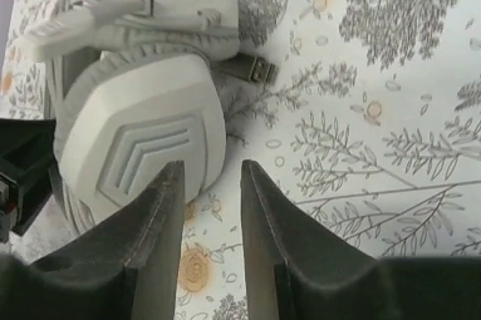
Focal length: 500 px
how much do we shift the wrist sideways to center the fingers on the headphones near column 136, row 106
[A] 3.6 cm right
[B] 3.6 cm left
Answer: B
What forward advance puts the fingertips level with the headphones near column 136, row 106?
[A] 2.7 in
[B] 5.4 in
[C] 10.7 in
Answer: A
